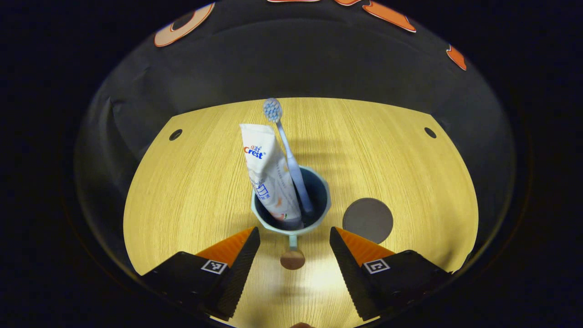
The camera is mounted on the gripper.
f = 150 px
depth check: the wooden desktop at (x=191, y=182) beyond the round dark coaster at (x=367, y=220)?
Yep
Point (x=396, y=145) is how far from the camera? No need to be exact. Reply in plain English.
Point (x=396, y=145) has a depth from the camera of 31 centimetres.
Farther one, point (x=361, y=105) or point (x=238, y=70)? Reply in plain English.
Between point (x=361, y=105) and point (x=238, y=70), the more distant from the lens is point (x=361, y=105).
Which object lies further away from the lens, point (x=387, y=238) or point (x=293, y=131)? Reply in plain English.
Between point (x=387, y=238) and point (x=293, y=131), the one lying at greater depth is point (x=293, y=131).
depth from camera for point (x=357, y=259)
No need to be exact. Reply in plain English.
Point (x=357, y=259) appears at a camera distance of 8 centimetres.
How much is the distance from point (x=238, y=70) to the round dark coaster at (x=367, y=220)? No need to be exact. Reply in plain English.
The distance from point (x=238, y=70) to the round dark coaster at (x=367, y=220) is 52 centimetres.
